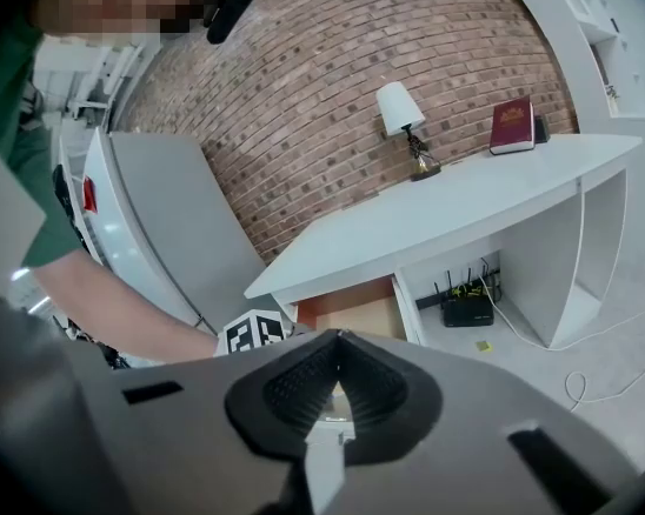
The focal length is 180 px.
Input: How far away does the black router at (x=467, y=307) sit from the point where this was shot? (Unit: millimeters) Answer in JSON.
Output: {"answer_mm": 741}
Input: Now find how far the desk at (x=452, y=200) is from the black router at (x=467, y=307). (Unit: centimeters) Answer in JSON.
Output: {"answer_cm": 76}
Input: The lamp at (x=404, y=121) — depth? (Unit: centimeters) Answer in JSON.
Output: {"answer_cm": 47}
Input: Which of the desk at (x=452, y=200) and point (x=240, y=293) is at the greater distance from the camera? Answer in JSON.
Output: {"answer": "point (x=240, y=293)"}
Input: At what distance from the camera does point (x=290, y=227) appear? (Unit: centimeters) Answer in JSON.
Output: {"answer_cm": 97}
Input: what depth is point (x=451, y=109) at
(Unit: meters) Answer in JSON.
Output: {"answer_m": 0.51}
